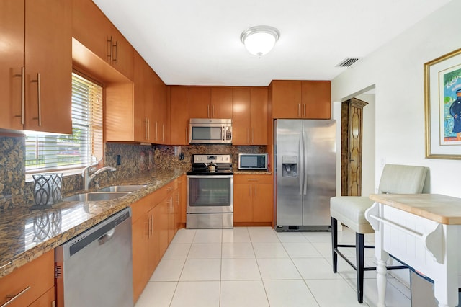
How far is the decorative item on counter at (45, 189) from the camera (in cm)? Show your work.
Edge pixels: (47, 173), (47, 205)
Physical size ≈ 18.7 cm
Size in the image = 205 − 173 = 32 px
Focal length ≈ 220 px
Distance from the camera = focal length × physical size ÷ size in the image = 220 × 18.7 ÷ 32 = 128.6 cm
